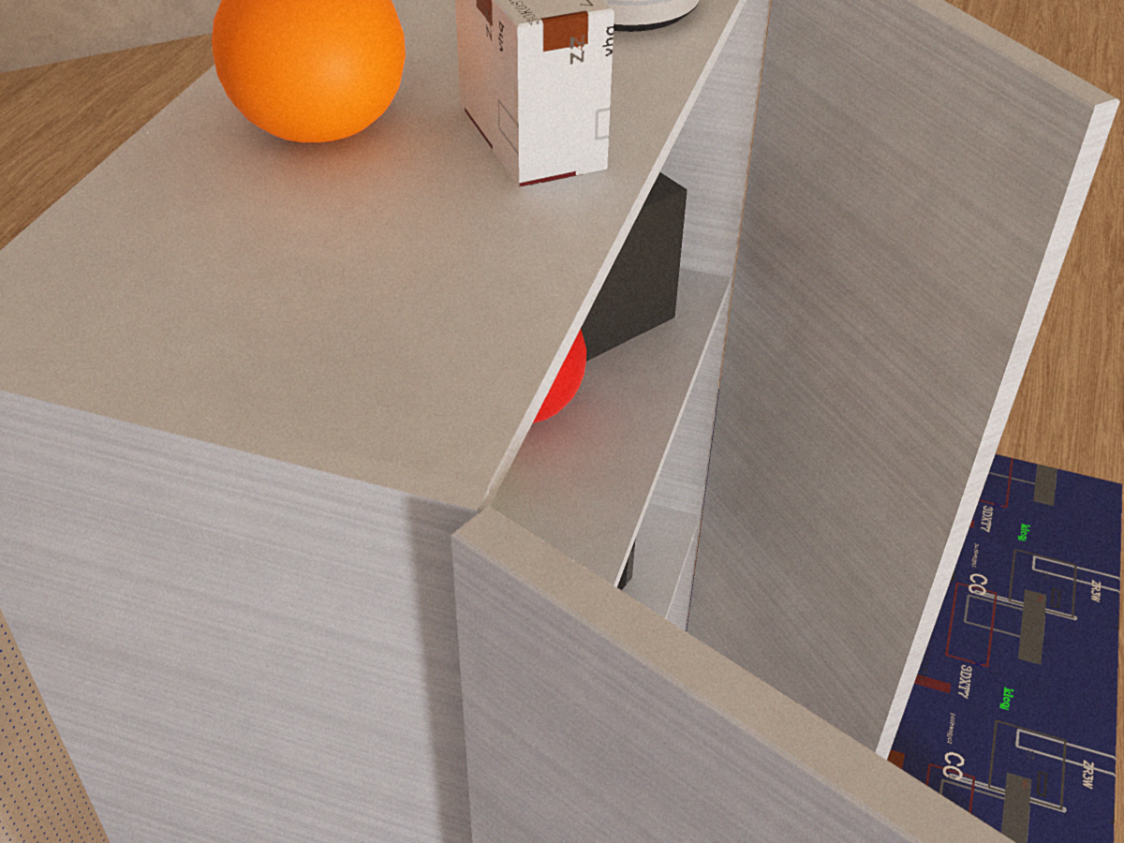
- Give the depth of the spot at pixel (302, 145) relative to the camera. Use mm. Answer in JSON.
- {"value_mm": 454}
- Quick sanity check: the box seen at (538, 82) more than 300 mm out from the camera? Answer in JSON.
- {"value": true}
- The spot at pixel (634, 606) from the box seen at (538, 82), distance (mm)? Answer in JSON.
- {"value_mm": 195}
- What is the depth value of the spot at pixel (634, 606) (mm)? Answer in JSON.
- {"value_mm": 299}
